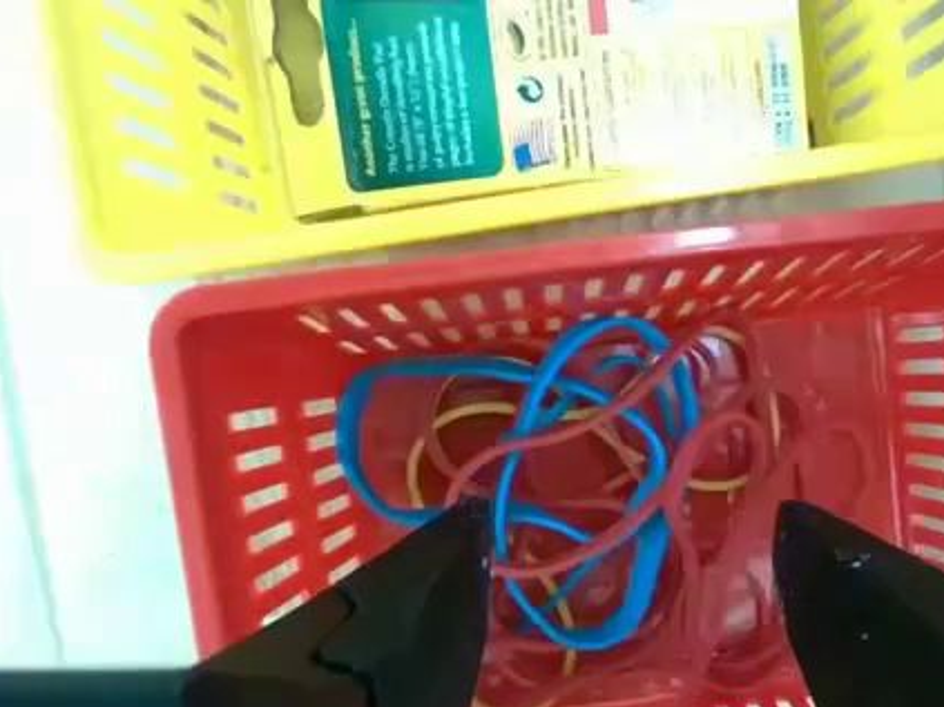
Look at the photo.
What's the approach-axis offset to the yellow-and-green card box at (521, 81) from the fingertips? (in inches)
2.7

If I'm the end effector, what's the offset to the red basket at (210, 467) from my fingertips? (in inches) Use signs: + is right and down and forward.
[-2.6, -0.3, 0.3]

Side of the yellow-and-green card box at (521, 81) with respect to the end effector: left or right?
left

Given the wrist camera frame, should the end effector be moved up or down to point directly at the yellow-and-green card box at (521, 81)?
up

